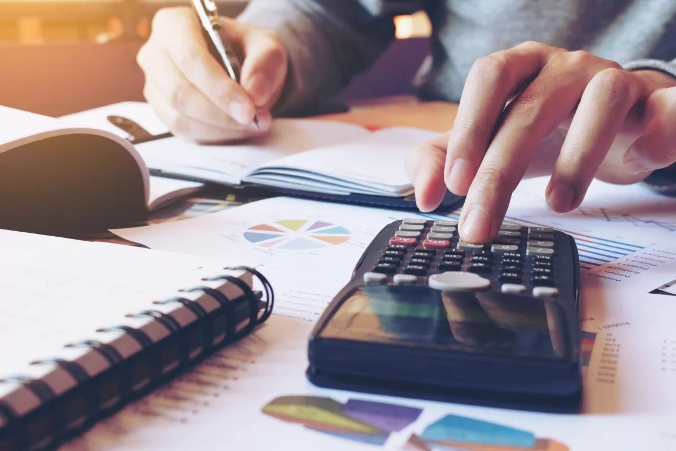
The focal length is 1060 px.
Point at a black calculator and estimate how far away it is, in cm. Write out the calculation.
Location: (457, 319)
Opposite edges: (317, 323), (577, 315)
Size in pixels = √((577 - 317)² + (323 - 315)²) = 260 px
Real size ≈ 7.8 cm
Distance = focal length · real size / size in pixels = 1060 · 7.8 / 260 = 31.8 cm
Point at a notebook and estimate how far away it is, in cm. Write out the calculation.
Location: (280, 156)
Opposite edges: (66, 118), (458, 199)
Size in pixels = √((458 - 66)² + (199 - 118)²) = 400 px
Real size ≈ 22.0 cm
Distance = focal length · real size / size in pixels = 1060 · 22.0 / 400 = 58.3 cm
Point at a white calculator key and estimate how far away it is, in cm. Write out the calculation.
Location: (458, 282)
Opposite edges: (427, 281), (490, 282)
Size in pixels = √((490 - 427)² + (282 - 281)²) = 63 px
Real size ≈ 2.0 cm
Distance = focal length · real size / size in pixels = 1060 · 2.0 / 63 = 33.7 cm
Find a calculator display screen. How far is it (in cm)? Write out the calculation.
Location: (453, 322)
Opposite edges: (335, 314), (564, 330)
Size in pixels = √((564 - 335)² + (330 - 314)²) = 230 px
Real size ≈ 6.9 cm
Distance = focal length · real size / size in pixels = 1060 · 6.9 / 230 = 31.8 cm
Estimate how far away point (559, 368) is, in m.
0.291
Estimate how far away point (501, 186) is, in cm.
39.3
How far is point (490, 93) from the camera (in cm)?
42.4
